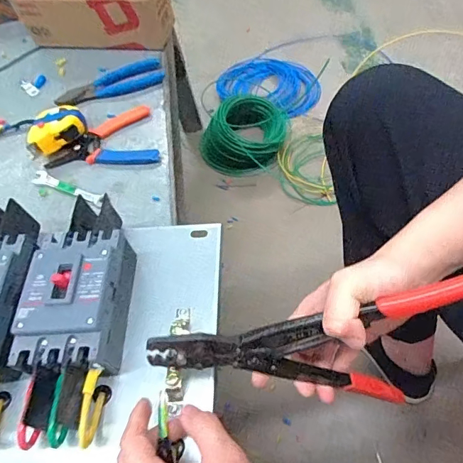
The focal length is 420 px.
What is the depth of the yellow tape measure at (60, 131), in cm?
57.9
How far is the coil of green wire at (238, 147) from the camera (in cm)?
109.2
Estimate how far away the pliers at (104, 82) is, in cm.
64.1
